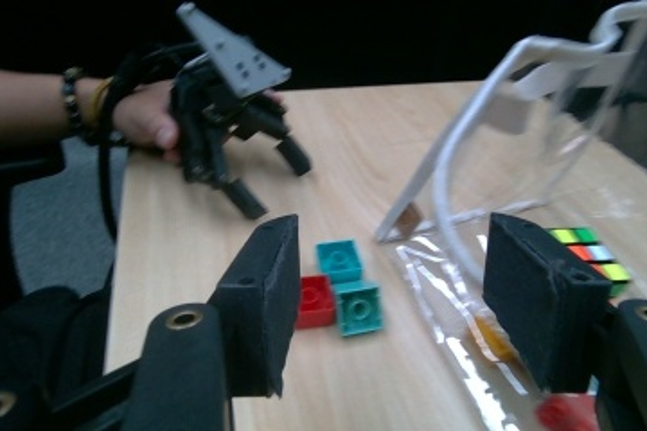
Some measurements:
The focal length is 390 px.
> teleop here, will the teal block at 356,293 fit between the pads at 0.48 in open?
No
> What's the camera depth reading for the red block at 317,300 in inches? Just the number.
10.9
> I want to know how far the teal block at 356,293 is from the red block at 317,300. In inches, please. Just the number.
1.1
